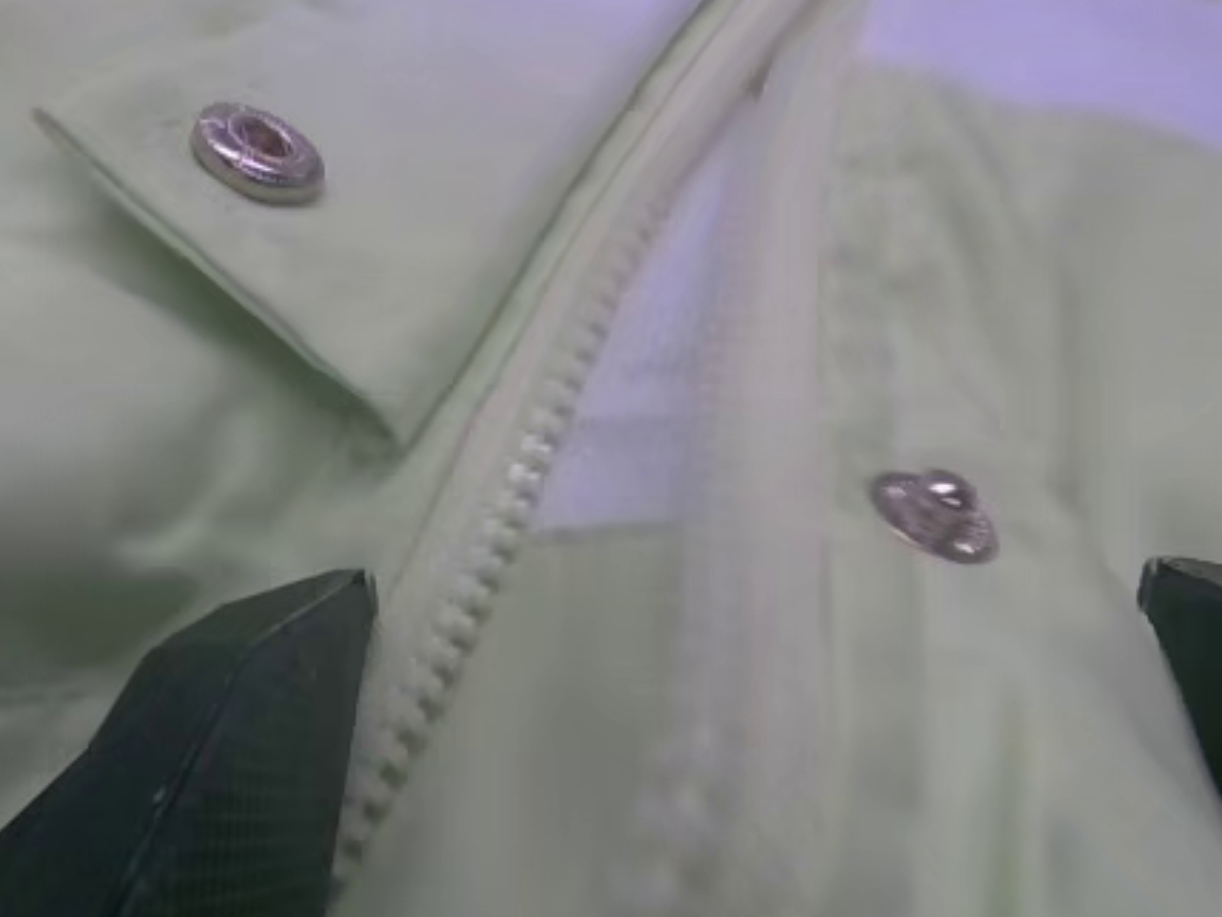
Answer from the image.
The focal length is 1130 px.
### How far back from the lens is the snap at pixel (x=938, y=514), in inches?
About 3.8 inches.

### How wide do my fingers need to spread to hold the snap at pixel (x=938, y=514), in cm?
About 1.2 centimetres.

